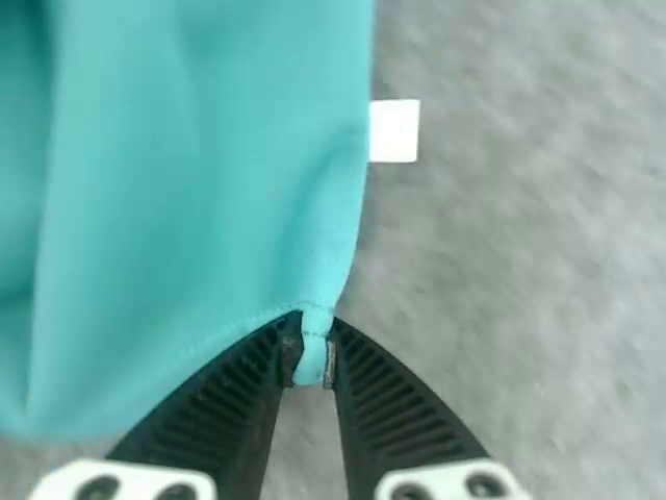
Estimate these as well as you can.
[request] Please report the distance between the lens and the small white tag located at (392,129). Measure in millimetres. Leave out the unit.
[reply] 120
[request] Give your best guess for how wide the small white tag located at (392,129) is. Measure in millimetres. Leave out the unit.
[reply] 13
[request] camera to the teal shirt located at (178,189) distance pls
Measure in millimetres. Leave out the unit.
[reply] 113
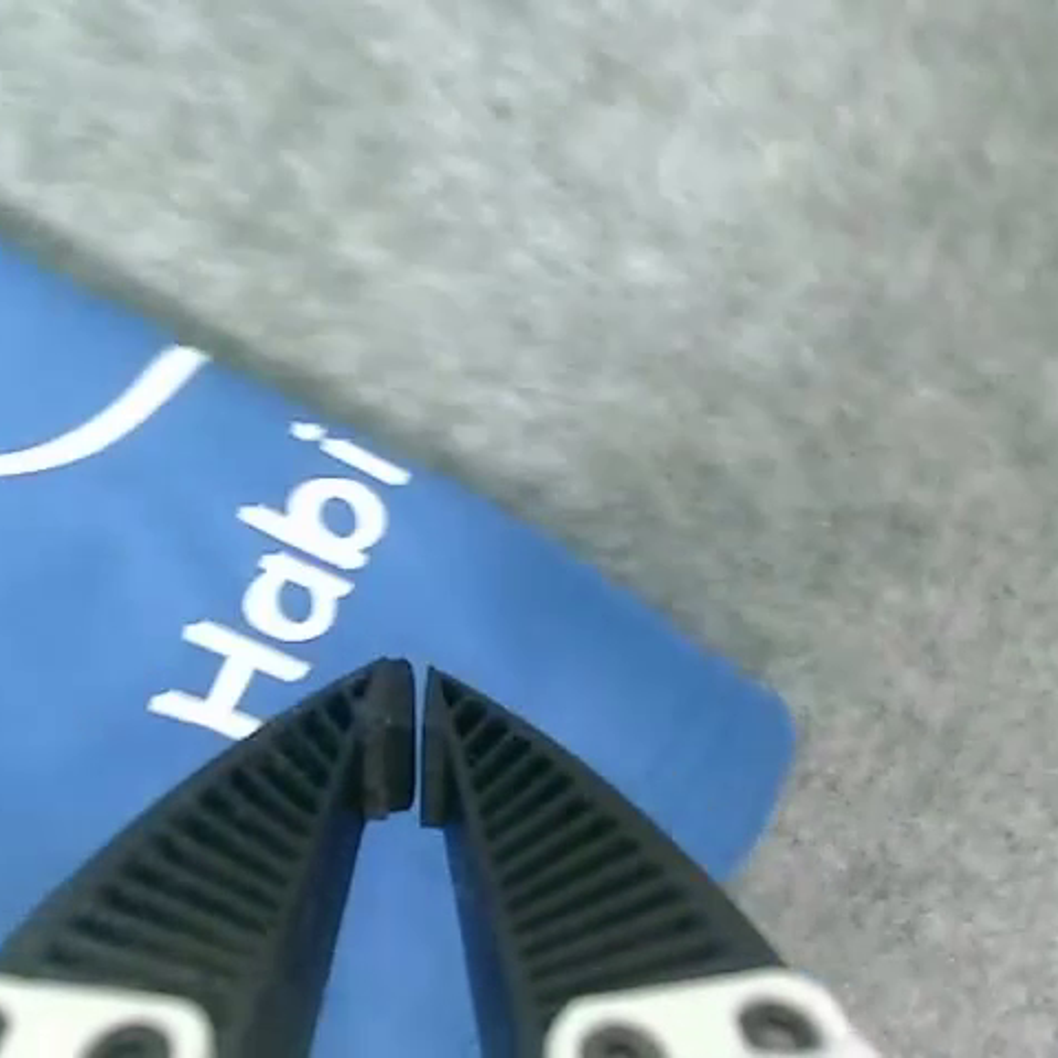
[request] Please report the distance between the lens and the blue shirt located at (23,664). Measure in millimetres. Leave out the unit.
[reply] 164
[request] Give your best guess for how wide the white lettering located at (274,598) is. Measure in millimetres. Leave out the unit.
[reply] 15
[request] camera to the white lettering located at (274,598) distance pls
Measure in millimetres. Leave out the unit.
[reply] 166
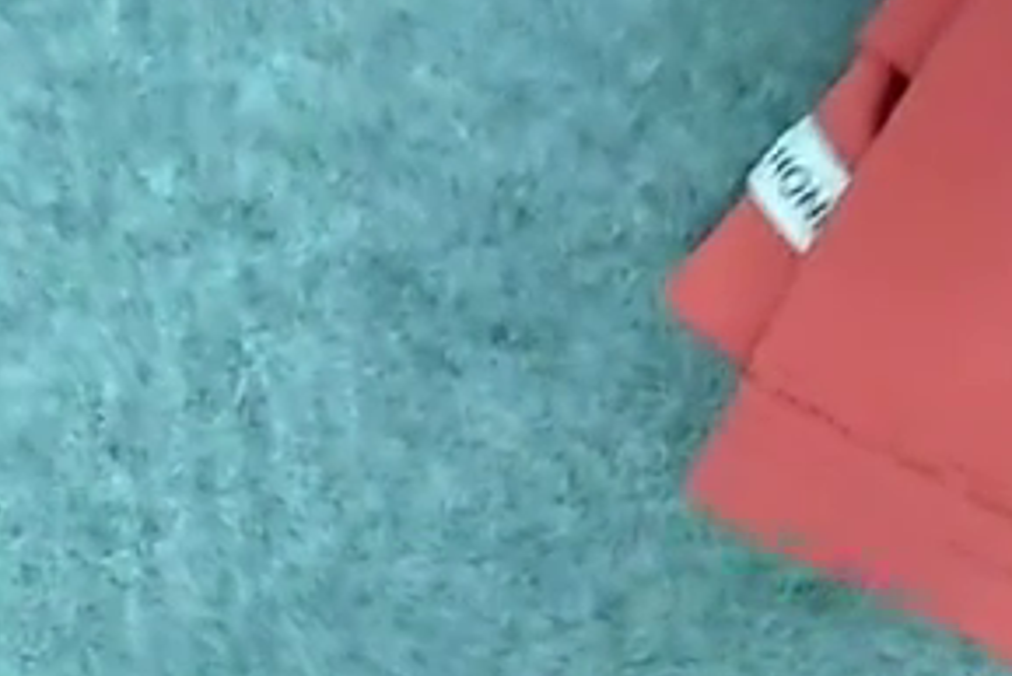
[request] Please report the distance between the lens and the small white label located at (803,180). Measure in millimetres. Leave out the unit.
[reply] 196
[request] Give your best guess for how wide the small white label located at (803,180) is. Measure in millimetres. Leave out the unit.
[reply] 11
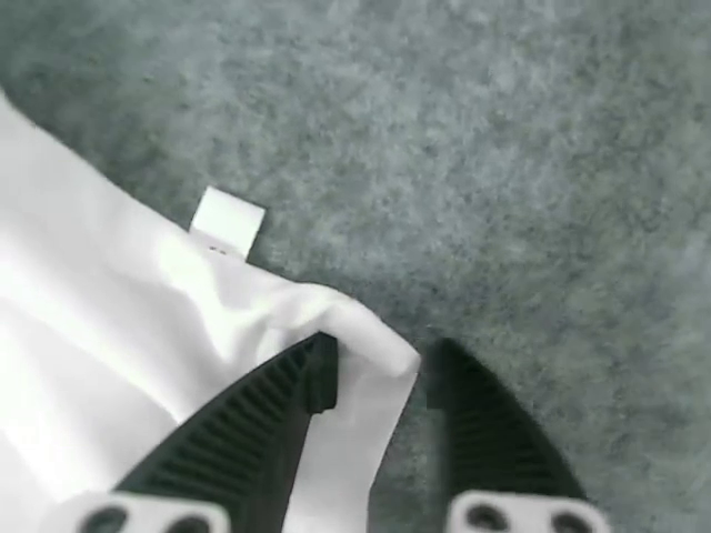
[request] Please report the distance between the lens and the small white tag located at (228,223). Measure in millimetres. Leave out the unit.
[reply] 113
